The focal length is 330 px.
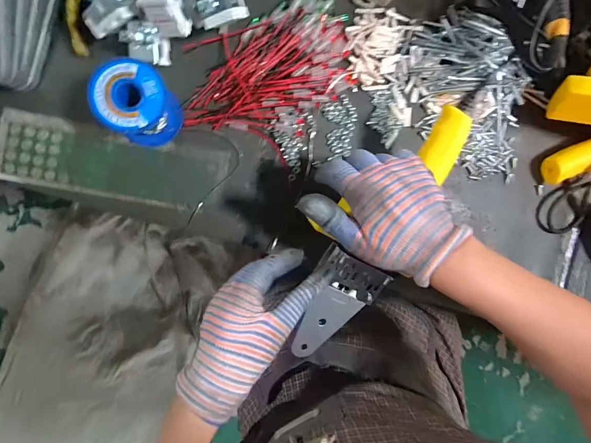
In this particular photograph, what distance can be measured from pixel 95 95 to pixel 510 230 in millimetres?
463

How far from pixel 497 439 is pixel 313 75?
1624mm

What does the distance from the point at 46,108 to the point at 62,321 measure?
92.6 cm

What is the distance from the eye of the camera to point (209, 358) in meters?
0.259

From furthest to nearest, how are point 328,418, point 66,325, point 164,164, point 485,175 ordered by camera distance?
point 66,325
point 485,175
point 164,164
point 328,418

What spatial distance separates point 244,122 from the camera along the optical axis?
35.0 centimetres

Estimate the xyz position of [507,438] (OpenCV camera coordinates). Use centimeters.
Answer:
(84.4, 86.3, 130.1)

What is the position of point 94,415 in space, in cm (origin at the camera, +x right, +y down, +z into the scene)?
(-64.3, 61.8, 104.6)

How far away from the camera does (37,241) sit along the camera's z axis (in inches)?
41.32

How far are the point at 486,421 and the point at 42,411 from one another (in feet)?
5.343

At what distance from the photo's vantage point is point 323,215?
0.264 meters

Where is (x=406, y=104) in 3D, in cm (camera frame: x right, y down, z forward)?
(12.6, -13.3, 37.0)

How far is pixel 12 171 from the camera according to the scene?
32.9 cm

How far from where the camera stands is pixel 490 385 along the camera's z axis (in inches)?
53.03

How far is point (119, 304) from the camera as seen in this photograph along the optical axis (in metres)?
1.070

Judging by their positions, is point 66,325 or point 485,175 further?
point 66,325

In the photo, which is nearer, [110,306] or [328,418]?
[328,418]

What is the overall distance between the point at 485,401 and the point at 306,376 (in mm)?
1342

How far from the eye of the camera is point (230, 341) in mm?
258

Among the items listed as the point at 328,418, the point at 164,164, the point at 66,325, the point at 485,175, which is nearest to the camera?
the point at 328,418

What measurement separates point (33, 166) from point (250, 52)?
9.86 inches

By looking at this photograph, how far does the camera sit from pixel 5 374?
101.4cm

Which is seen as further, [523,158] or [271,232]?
[523,158]
